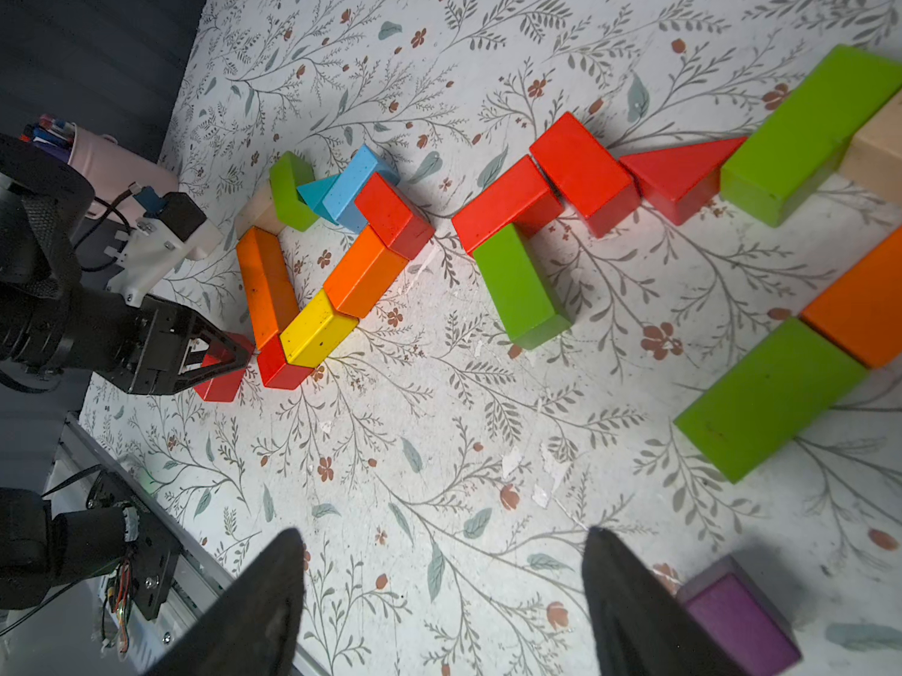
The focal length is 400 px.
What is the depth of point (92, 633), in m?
0.45
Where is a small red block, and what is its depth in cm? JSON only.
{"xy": [677, 173], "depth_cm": 19.3}
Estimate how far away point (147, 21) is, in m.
0.63
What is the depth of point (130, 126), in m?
0.62
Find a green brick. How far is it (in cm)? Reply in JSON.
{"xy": [797, 373], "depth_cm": 15.5}
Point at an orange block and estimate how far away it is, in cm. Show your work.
Location: (368, 268)
Edges: (336, 310), (386, 245)
Size in the image = √((386 - 336)² + (310 - 245)²) = 82 px
Physical size ≈ 5.9 cm
Depth = focal length · physical size / size in the image = 400 · 5.9 / 82 = 28.8 cm
